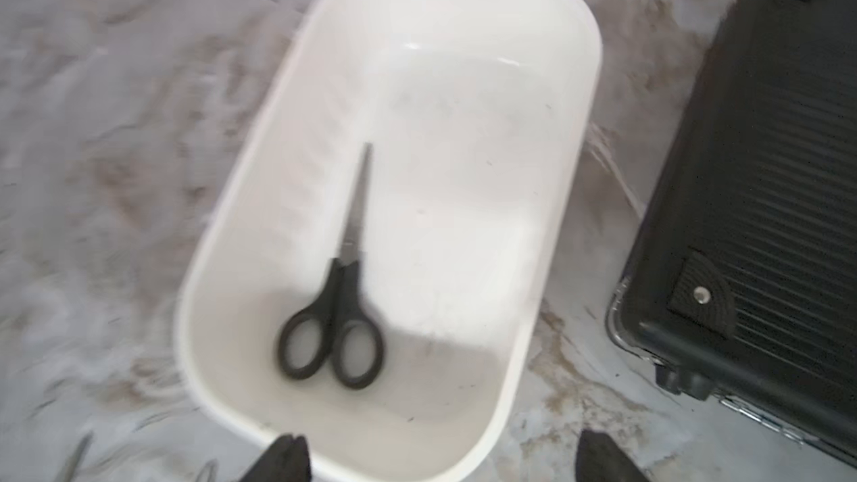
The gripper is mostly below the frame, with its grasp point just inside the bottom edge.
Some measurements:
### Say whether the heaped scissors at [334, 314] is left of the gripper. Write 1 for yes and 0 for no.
1

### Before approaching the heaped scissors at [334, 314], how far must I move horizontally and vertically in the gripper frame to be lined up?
6.7 centimetres left, 8.9 centimetres down

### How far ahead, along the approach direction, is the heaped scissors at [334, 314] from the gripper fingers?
14.8 centimetres

